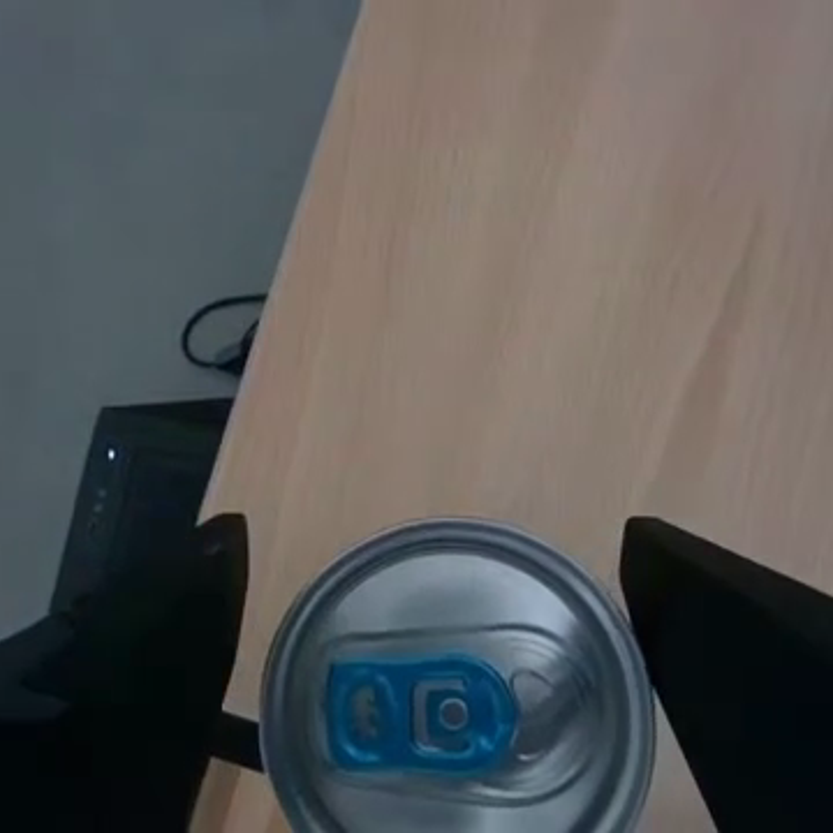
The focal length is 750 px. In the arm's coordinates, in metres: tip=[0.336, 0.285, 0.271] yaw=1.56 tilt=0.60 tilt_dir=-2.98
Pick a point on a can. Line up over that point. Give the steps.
Can: pixel (459, 695)
Spot straight below the gripper: (444, 553)
Gap right in the image ≈ 0.002 m
Gap up in the image ≈ -0.017 m
Image right, in the arm's axes = (cos(yaw), sin(yaw)) = (cos(1.56), sin(1.56)) = (0.011, 1.000)
Image up, in the arm's axes = (-sin(yaw), cos(yaw)) = (-1.000, 0.011)
Move = gap right × image right + gap up × image up = 0.002 × (0.011, 1.000) + (-0.017) × (-1.000, 0.011) = (0.017, 0.002) m
Goal = tip + move = (0.336, 0.285) + (0.017, 0.002) = (0.353, 0.287) m
Length of the move = √(0.017² + 0.002²) = 0.017 m
Lined up already (within 0.02 m)? 0.017 < 0.02, so yes
